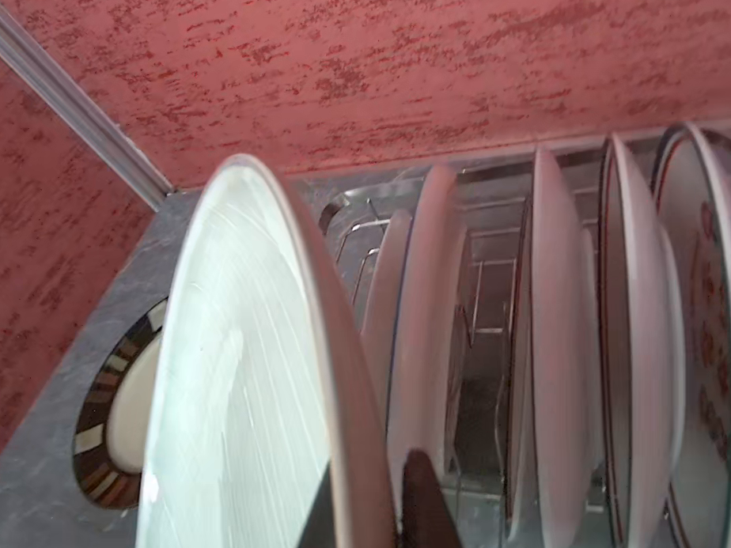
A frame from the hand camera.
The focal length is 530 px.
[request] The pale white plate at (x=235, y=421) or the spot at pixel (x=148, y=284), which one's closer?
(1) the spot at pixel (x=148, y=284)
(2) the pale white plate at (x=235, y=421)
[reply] 2
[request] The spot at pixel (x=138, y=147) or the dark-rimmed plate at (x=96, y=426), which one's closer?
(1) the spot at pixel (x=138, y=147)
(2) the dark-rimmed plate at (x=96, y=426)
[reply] 2
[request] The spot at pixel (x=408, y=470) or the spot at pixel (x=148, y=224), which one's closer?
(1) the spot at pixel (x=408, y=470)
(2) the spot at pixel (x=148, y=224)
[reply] 1
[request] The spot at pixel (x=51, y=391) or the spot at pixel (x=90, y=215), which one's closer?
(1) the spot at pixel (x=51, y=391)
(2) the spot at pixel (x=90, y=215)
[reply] 1
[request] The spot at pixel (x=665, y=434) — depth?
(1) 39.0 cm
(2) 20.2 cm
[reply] 2
